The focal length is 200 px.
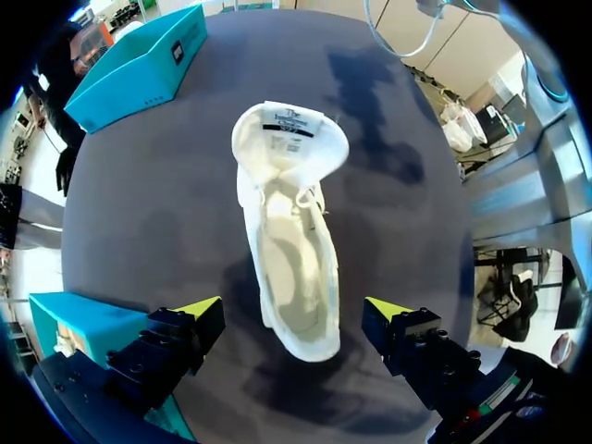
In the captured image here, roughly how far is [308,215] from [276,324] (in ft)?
0.453

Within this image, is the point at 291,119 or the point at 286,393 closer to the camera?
the point at 291,119

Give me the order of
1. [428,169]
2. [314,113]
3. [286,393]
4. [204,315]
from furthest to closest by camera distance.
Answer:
[428,169] > [286,393] > [314,113] > [204,315]

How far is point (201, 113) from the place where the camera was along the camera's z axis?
28.9 centimetres

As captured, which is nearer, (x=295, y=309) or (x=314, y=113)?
(x=314, y=113)

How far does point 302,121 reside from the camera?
0.109 m

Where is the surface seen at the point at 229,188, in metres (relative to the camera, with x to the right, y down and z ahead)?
(-0.093, -0.056, 0.270)

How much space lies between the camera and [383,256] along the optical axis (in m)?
0.276

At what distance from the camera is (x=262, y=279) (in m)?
0.167

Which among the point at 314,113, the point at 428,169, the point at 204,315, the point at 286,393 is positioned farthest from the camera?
the point at 428,169

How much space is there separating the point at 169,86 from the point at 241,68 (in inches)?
6.43

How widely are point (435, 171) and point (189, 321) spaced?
450 millimetres

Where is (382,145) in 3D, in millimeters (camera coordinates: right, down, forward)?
(162, -149, 312)

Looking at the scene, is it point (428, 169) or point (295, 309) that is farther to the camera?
point (428, 169)

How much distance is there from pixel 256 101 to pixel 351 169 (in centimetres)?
21.3

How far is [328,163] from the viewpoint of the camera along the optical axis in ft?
0.448

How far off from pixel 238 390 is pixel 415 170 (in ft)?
1.618

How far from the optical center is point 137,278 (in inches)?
9.01

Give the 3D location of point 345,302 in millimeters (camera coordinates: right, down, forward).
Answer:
(73, 109, 258)

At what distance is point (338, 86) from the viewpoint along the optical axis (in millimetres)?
331

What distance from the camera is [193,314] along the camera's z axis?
0.073 m

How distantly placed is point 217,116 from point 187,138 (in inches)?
2.64

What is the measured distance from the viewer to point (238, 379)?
0.220 m
